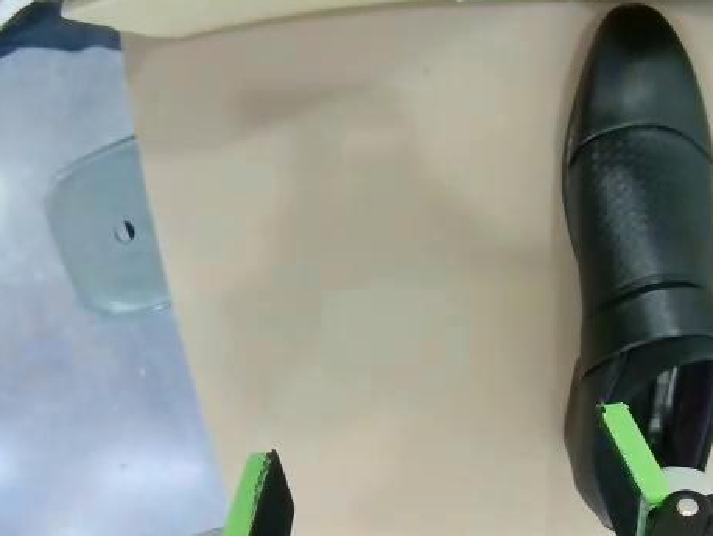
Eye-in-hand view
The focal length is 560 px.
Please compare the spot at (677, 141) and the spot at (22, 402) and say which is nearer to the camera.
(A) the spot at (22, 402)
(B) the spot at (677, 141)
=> B
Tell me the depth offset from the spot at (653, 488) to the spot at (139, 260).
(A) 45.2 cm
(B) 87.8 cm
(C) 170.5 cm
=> B
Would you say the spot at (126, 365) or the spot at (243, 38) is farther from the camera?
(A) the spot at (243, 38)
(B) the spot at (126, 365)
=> B
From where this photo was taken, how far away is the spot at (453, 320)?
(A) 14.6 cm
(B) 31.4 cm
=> B
